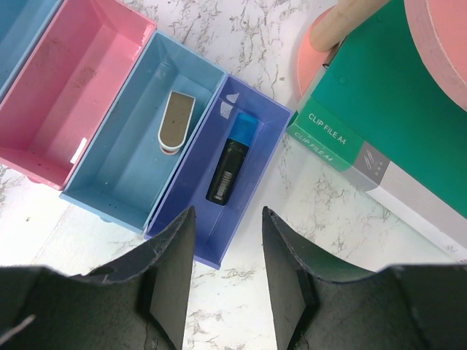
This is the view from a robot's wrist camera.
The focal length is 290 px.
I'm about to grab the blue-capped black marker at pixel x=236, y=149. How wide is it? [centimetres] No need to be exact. Just about 3 centimetres.
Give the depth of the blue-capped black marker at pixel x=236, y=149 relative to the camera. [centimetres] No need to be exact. The blue-capped black marker at pixel x=236, y=149 sits about 32 centimetres away.
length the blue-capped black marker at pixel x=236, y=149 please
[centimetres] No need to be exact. Probably 10 centimetres.
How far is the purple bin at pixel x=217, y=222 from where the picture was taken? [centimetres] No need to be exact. 33 centimetres or so.
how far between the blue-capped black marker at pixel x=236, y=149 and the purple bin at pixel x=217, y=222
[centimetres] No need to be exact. I get 9 centimetres.
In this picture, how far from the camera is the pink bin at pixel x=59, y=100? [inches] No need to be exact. Around 12 inches.
